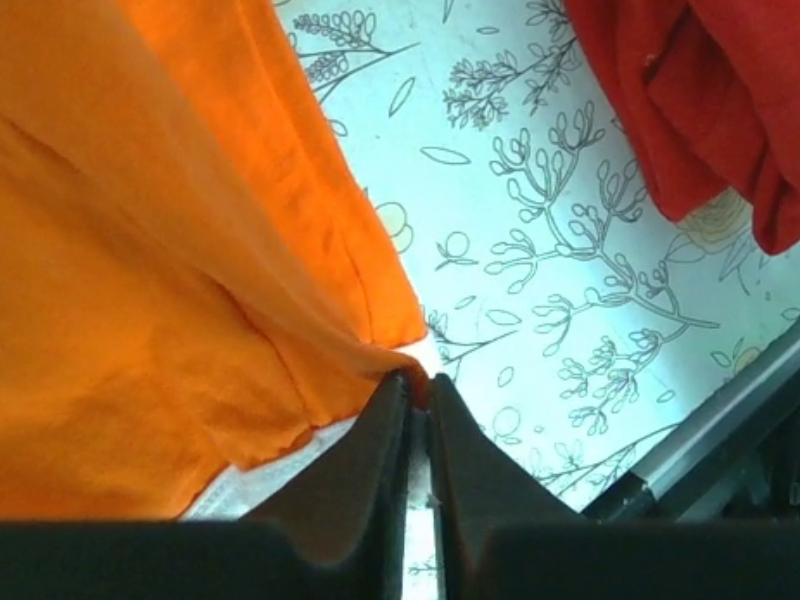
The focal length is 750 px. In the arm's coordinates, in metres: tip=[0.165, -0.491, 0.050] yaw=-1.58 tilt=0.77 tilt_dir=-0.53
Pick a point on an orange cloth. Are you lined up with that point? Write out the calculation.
Orange cloth: pixel (54, 291)
Where the gripper would land, going straight down: (371, 348)
Error right in the picture ≈ -0.065 m
Error up in the picture ≈ 0.019 m
Picture right, in the arm's axes = (cos(yaw), sin(yaw)) = (cos(-1.58), sin(-1.58)) = (-0.009, -1.000)
Picture up, in the arm's axes = (-sin(yaw), cos(yaw)) = (1.000, -0.009)
Move = error right × picture right + error up × picture up = -0.065 × (-0.009, -1.000) + 0.019 × (1.000, -0.009) = (0.020, 0.065) m
New position = tip + move = (0.165, -0.491) + (0.020, 0.065) = (0.185, -0.426) m
Length of the move = √(0.020² + 0.065²) = 0.068 m
Lined up (within 0.02 m)? 0.068 ≥ 0.02, so no
